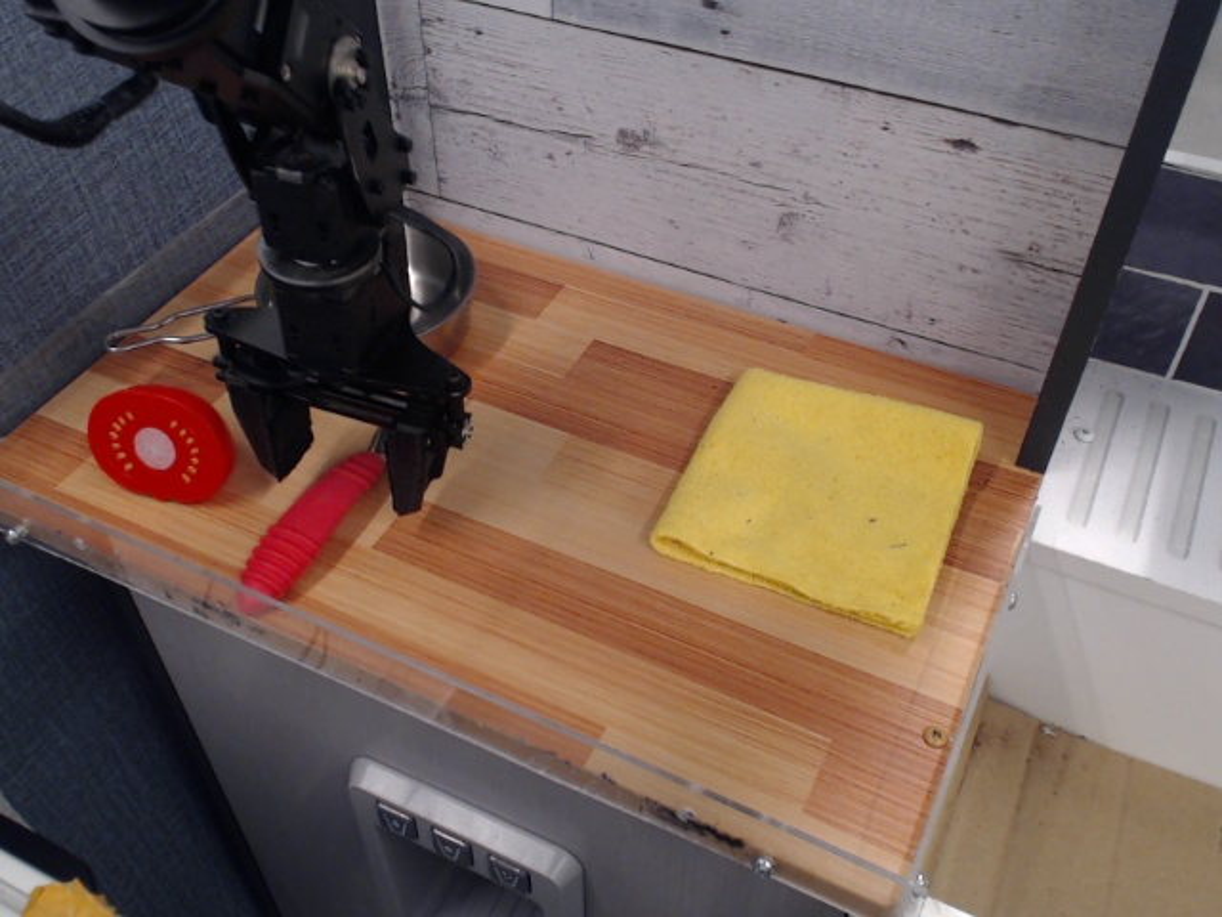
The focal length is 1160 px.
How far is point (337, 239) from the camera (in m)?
0.365
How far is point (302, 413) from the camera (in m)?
0.461
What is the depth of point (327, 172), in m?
0.352
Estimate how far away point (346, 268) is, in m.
0.374
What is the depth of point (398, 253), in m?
0.410
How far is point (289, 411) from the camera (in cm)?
45.0
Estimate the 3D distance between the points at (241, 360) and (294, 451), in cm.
5.1
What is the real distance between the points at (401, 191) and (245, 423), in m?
0.115
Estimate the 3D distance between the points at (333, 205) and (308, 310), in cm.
4.6
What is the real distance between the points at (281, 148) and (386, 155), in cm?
3.2
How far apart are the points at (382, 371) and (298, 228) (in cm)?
6.3
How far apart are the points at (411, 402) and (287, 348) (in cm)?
4.6
